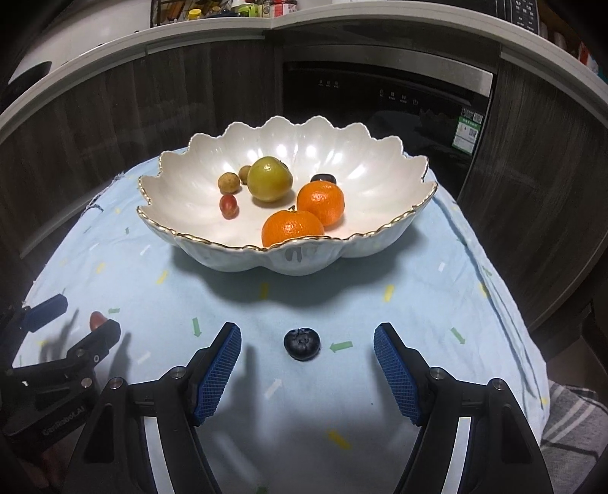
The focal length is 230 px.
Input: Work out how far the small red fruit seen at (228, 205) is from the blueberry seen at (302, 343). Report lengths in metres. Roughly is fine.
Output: 0.15 m
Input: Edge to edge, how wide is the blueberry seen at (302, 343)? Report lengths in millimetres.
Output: 22 mm
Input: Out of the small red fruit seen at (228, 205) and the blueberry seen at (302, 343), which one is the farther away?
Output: the small red fruit
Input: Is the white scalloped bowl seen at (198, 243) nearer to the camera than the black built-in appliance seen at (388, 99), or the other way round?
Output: the white scalloped bowl
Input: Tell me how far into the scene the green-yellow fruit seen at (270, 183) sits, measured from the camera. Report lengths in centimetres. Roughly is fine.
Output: 22 cm
